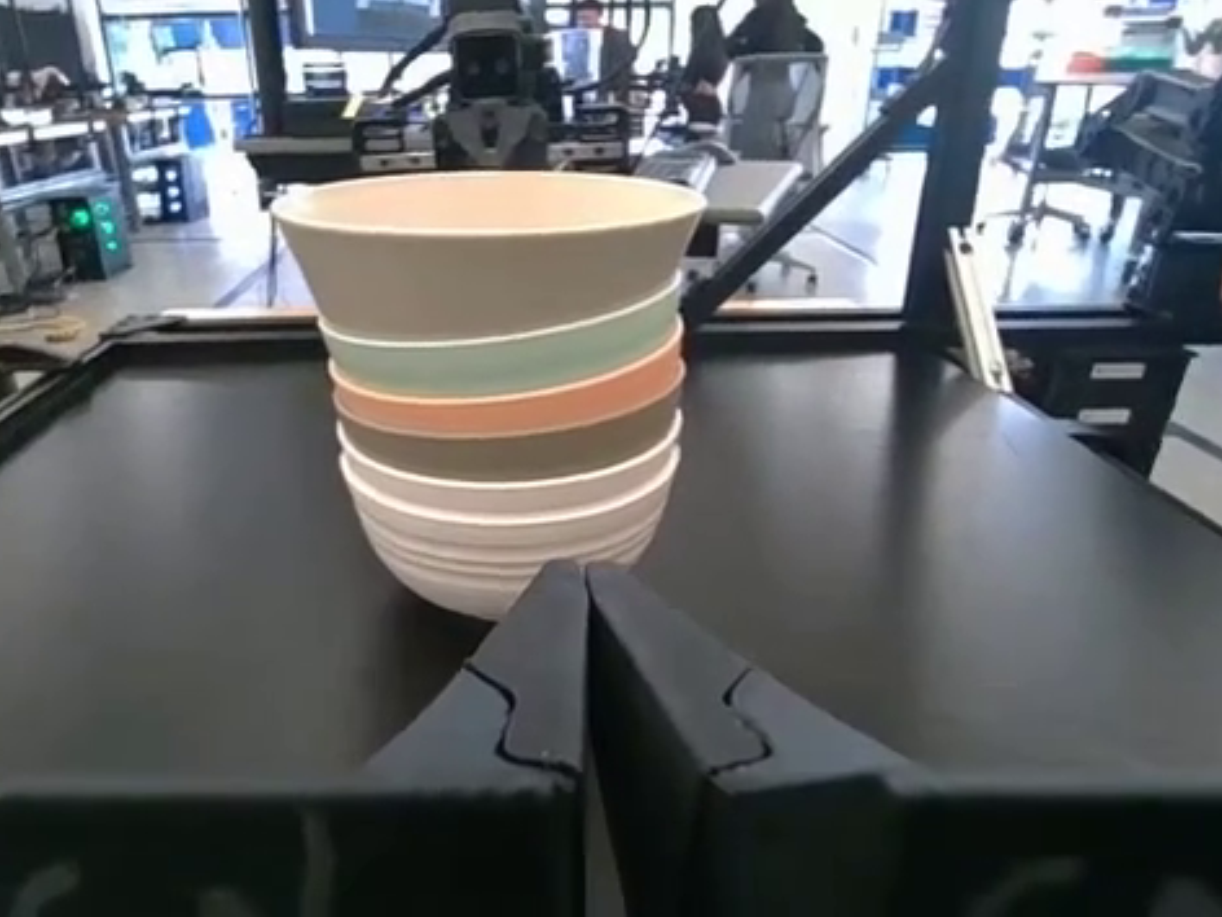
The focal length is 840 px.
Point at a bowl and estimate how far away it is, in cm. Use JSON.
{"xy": [444, 255], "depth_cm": 27.3}
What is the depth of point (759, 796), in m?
0.051
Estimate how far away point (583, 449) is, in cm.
32.3
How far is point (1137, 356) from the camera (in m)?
0.748
